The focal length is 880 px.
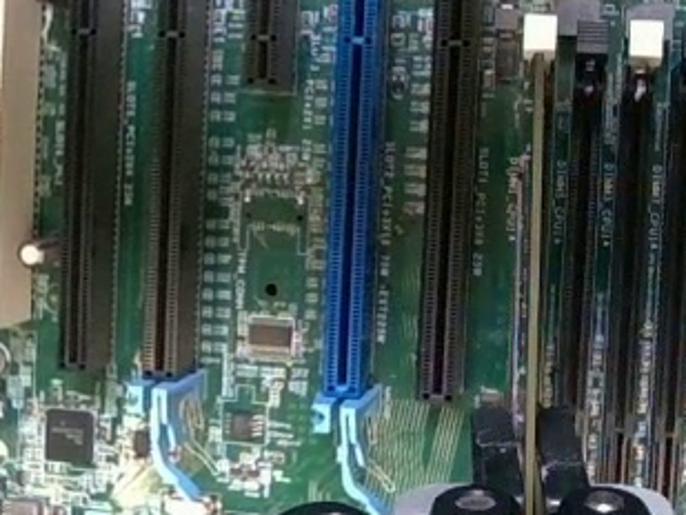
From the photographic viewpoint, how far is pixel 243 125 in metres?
0.20

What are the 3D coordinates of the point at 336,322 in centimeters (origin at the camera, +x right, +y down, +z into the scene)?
(-0.1, 1.4, 19.1)

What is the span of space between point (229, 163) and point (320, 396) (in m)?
0.06

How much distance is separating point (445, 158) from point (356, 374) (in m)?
0.05

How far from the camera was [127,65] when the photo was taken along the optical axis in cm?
20.3

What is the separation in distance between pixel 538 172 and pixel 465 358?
4.4 cm

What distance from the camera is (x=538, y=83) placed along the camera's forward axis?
0.17 m

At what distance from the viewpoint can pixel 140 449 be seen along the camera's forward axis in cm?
21.2

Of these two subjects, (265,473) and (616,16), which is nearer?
(616,16)

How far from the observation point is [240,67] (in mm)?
197

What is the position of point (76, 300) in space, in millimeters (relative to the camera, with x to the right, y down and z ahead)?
(-58, 9, 203)

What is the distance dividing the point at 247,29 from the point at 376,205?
0.155ft

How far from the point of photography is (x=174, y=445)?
20.1 cm

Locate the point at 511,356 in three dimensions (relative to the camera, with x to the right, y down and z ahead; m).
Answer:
(0.037, 0.021, 0.189)

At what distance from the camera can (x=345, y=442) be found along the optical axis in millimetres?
187

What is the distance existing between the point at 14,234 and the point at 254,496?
8.0 centimetres

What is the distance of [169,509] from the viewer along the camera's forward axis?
0.21 meters

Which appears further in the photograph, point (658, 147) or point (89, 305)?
point (89, 305)

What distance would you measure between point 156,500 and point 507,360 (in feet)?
0.29

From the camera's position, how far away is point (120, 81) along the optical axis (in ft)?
0.66

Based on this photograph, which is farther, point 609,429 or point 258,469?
point 258,469
